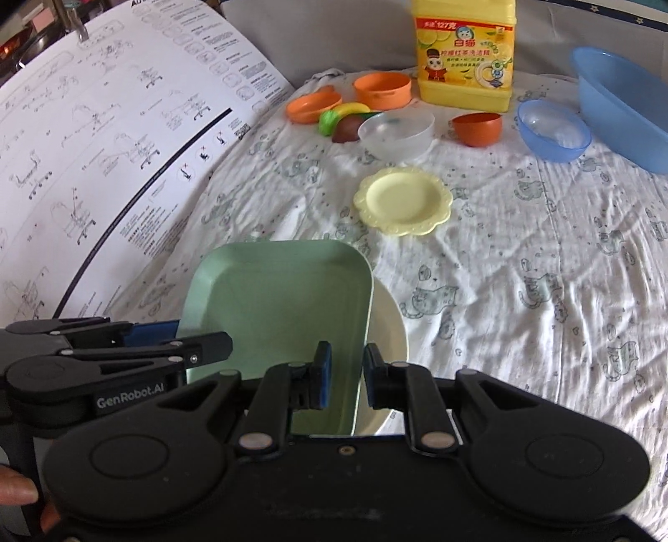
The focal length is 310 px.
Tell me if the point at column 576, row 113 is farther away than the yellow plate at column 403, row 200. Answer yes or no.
yes
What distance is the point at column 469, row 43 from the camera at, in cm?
31.5cm
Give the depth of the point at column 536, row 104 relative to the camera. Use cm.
31.3cm
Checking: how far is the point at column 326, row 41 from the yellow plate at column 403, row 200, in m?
0.485m
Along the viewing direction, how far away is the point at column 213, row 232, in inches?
13.9in
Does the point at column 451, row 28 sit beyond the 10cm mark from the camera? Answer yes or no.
yes
